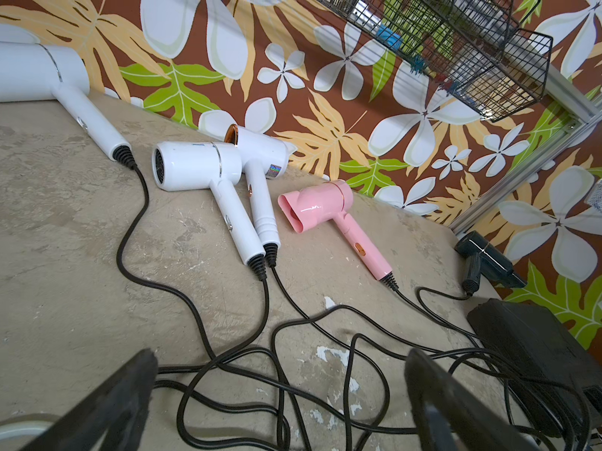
I'd like to know how much farther the spot at pixel <351, 60> is than the spot at pixel <193, 154> from where the camera is. Measure in m. A rough figure will do. Answer: 0.17 m
distance camera the spot at pixel <422, 251>
Measure in m. A rough figure will do. Answer: 0.64 m
Is the spot at pixel <577, 362> less than 0.3 m from the camera? Answer: No
The spot at pixel <315, 124> vs the spot at pixel <434, 425>: how much deeper into the scene is the first in m? A rough figure will do. Answer: 0.50 m
How far away does the spot at pixel <198, 165> sit from the point where this was shot in m? A rough figure will do. Answer: 0.34 m
What's the distance between the spot at pixel <198, 165> and the spot at pixel <351, 60> in m? A rough figure will do. Answer: 0.37 m
need distance the spot at pixel <577, 362> to the spot at pixel <193, 154>
Measure in m. A rough figure will do. Answer: 0.74 m
